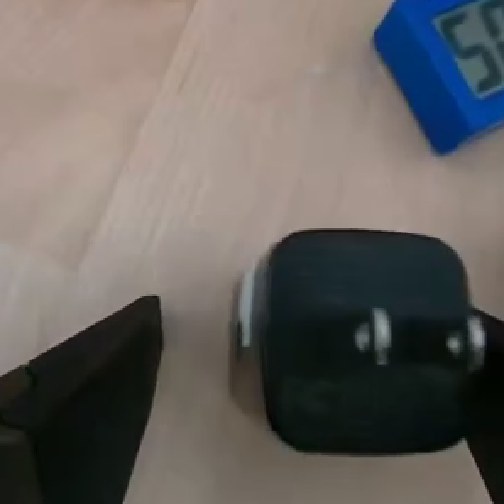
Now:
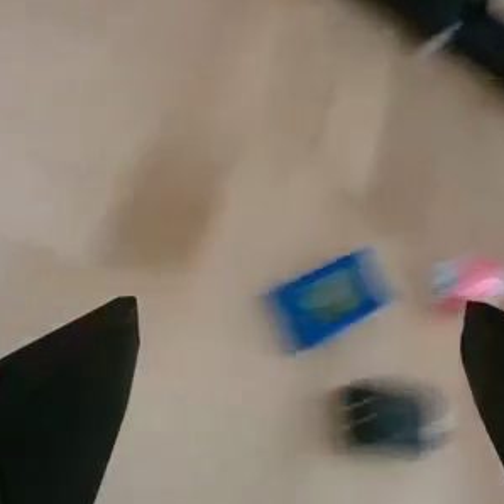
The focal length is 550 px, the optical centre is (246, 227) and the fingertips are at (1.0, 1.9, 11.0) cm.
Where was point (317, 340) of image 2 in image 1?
[496, 123]
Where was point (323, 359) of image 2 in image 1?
out of view
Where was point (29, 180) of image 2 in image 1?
out of view
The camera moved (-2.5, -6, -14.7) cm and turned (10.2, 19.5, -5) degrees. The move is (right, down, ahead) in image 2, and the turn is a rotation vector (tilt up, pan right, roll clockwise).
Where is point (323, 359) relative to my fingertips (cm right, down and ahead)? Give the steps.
Same point in image 1: out of view, so can't triangulate
Depth ≈ 29.6 cm
Right of the camera = (x - centre x) * depth / focal length = (323 - 246) * 29.6 / 550 = 4.1 cm
Down from the camera = (y - centre y) * depth / focal length = (359 - 227) * 29.6 / 550 = 7.1 cm
From the fingertips = (right, down, depth) - fingertips = (4.1, 7.1, 29.6) - (1.0, 1.9, 11.0) = (3.1, 5.2, 18.6) cm
If I closed now, would that point be between the fingertips? no
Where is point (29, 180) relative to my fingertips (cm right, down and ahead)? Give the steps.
Same point in image 1: out of view, so can't triangulate
Depth ≈ 24.7 cm
Right of the camera = (x - centre x) * depth / focal length = (29 - 246) * 24.7 / 550 = -9.7 cm
Down from the camera = (y - centre y) * depth / focal length = (180 - 227) * 24.7 / 550 = -2.1 cm
From the fingertips = (right, down, depth) - fingertips = (-9.7, -2.1, 24.7) - (1.0, 1.9, 11.0) = (-10.7, -4.0, 13.7) cm
If I closed now, would that point be between the fingertips? no
